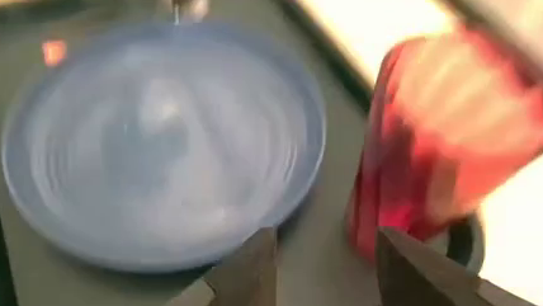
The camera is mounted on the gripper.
left or right for the plate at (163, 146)
Left, that's it.
What forward distance along the approach axis separates the fingertips from the plate?
The plate: 0.219 metres.
Is the target, the red cup, left or right of where the fingers are?
Easy: right.
